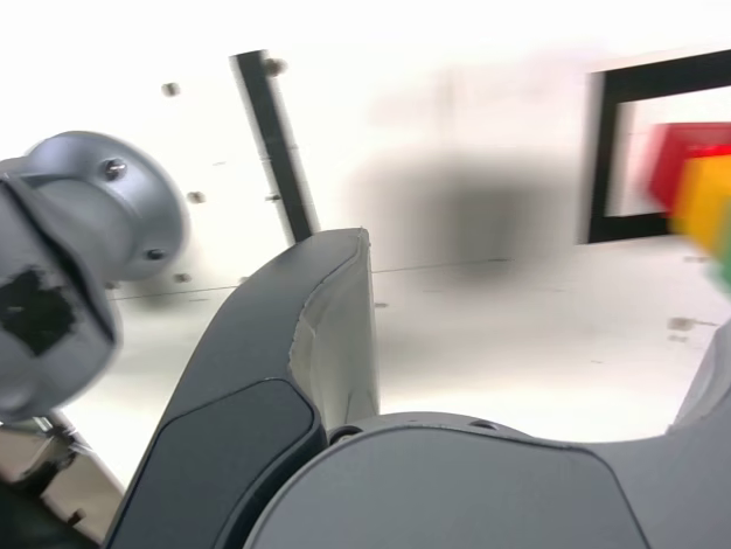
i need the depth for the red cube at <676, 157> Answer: The red cube at <676, 157> appears at a camera distance of 24.0 cm.
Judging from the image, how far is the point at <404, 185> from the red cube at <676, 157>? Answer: Going straight from the point at <404, 185> to the red cube at <676, 157> covers 14.7 cm.
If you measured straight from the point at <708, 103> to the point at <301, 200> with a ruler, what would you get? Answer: The distance of the point at <708, 103> from the point at <301, 200> is about 23.5 cm.
